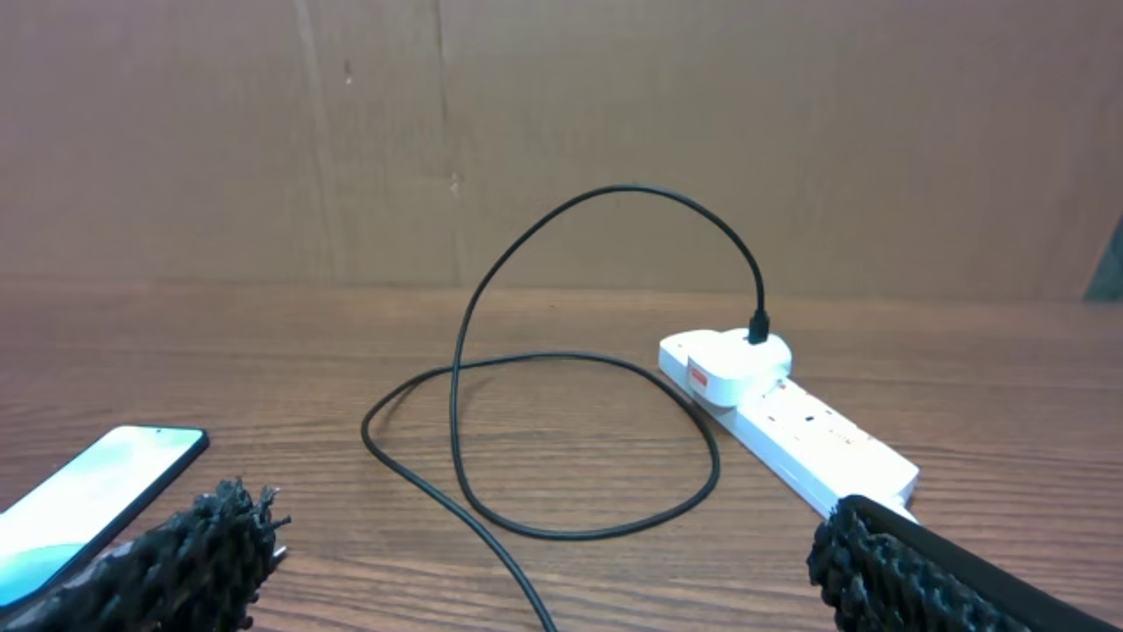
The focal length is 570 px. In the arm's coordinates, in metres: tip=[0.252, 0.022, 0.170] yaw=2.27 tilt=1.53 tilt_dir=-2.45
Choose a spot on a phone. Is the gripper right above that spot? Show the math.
Phone: pixel (64, 520)
Going straight down, the gripper lands: below the image
Offset right in the image ≈ -0.291 m
Offset up in the image ≈ 0.170 m
Image right, in the arm's axes = (cos(yaw), sin(yaw)) = (cos(2.27), sin(2.27)) = (-0.644, 0.765)
Image up, in the arm's axes = (-sin(yaw), cos(yaw)) = (-0.765, -0.644)
Move = offset right * image right + offset up * image up = -0.291 * (-0.644, 0.765) + 0.170 * (-0.765, -0.644) = (0.057, -0.332) m
New position = tip + move = (0.252, 0.022) + (0.057, -0.332) = (0.309, -0.310) m
Length of the move = sqrt(0.057^2 + (-0.332)^2) = 0.337 m
Lined up (within 0.02 m)? 0.337 >= 0.02, so no
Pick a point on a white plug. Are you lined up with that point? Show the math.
White plug: pixel (829, 459)
Going straight down, the gripper lands: below the image
Offset right in the image ≈ 0.159 m
Offset up in the image ≈ 0.194 m
Image right, in the arm's axes = (cos(yaw), sin(yaw)) = (cos(2.27), sin(2.27)) = (-0.644, 0.765)
Image up, in the arm's axes = (-sin(yaw), cos(yaw)) = (-0.765, -0.644)
Move = offset right * image right + offset up * image up = 0.159 * (-0.644, 0.765) + 0.194 * (-0.765, -0.644) = (-0.251, -0.003) m
New position = tip + move = (0.252, 0.022) + (-0.251, -0.003) = (0.001, 0.019) m
Length of the move = sqrt((-0.251)^2 + (-0.003)^2) = 0.251 m
Lined up (within 0.02 m)? 0.251 >= 0.02, so no
